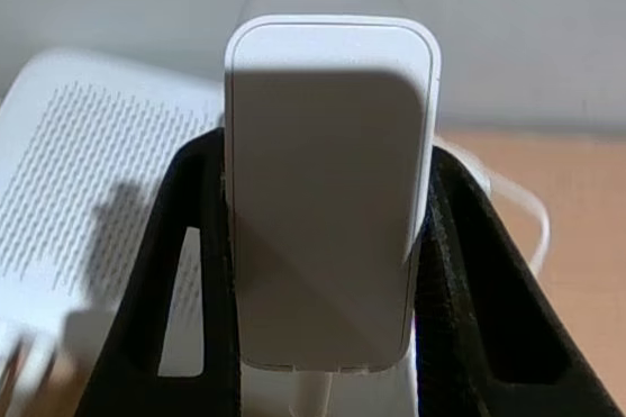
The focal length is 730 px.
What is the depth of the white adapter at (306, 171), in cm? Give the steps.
Actual span ≈ 2.9 cm
Edges: (226, 171), (428, 171)
Span in the image = 428 - 226 = 202 px
Depth = focal length * actual span / span in the image = 730 * 2.9 / 202 = 10.5 cm
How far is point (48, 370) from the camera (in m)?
0.276
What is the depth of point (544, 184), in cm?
34.9
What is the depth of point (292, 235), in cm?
10.9
